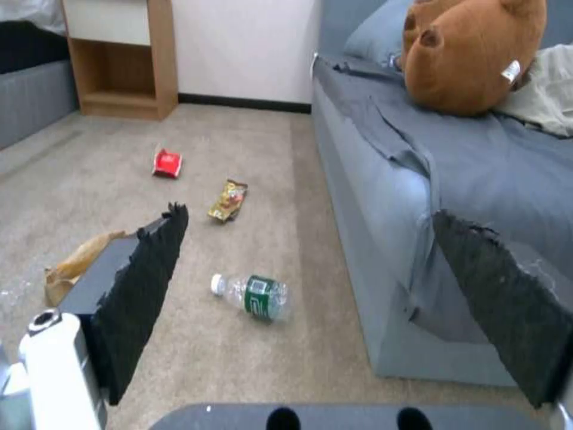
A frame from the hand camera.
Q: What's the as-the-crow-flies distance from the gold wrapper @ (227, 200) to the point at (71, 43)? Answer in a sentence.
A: From the gold wrapper @ (227, 200) to the point at (71, 43) it is 109.2cm.
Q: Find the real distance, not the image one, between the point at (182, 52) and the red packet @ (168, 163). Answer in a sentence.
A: The actual distance between the point at (182, 52) and the red packet @ (168, 163) is close to 85.4cm.
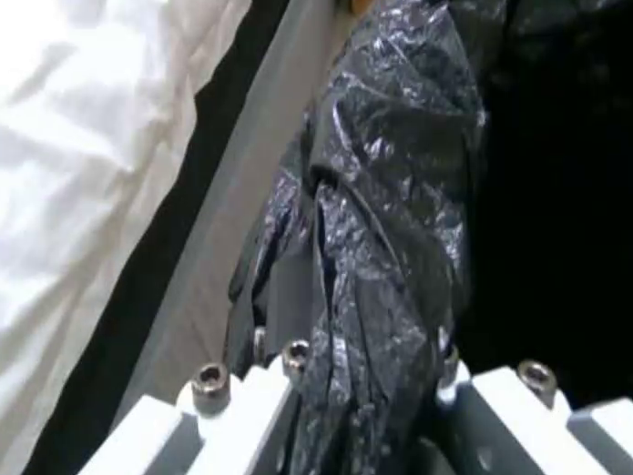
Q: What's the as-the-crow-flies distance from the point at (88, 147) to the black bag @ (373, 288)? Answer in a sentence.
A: From the point at (88, 147) to the black bag @ (373, 288) it is 34.6cm.
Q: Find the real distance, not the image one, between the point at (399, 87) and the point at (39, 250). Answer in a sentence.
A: The actual distance between the point at (399, 87) and the point at (39, 250) is close to 30.6cm.
